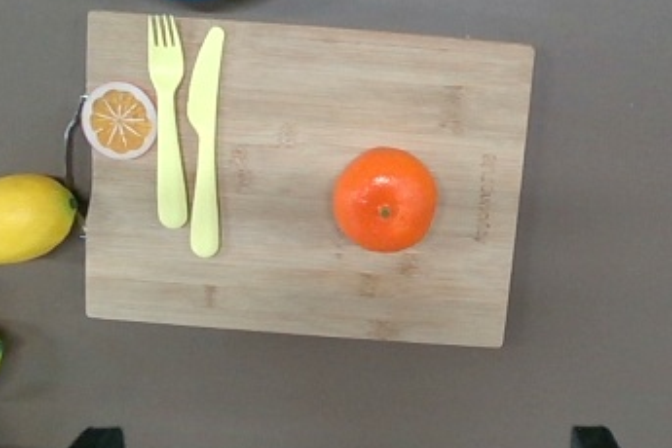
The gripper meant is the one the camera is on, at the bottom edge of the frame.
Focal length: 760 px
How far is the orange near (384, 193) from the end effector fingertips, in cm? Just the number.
36.0
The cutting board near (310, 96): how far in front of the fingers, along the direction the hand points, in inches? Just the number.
16.1
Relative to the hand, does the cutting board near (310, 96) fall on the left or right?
left
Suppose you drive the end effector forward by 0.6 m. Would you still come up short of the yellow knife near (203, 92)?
No
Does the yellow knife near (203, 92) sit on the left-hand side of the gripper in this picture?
Yes
